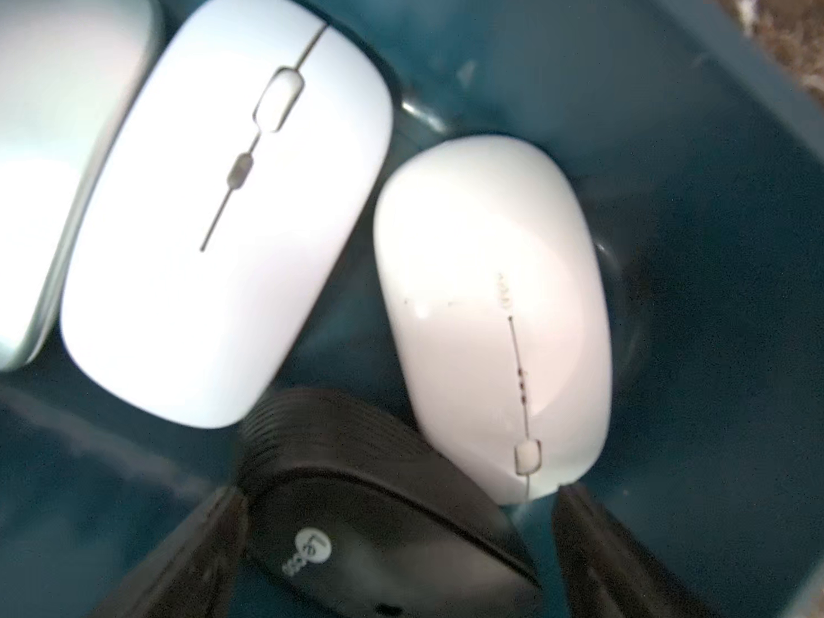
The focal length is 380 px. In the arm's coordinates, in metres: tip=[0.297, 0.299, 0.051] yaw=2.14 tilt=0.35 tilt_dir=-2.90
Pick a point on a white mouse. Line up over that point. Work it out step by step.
White mouse: at (483, 242)
Spot straight below the gripper: (397, 509)
Gap right in the picture ≈ 0.022 m
Gap up in the picture ≈ 0.062 m
Picture right, in the arm's axes = (cos(yaw), sin(yaw)) = (cos(2.14), sin(2.14)) = (-0.539, 0.842)
Picture up, in the arm's axes = (-sin(yaw), cos(yaw)) = (-0.842, -0.539)
Move = gap right * picture right + gap up * picture up = 0.022 * (-0.539, 0.842) + 0.062 * (-0.842, -0.539) = (-0.064, -0.015) m
Goal = tip + move = (0.297, 0.299) + (-0.064, -0.015) = (0.233, 0.284) m
Distance to move = sqrt((-0.064)^2 + (-0.015)^2) = 0.066 m
Lined up before the move (within 0.02 m)? 0.066 >= 0.02, so no
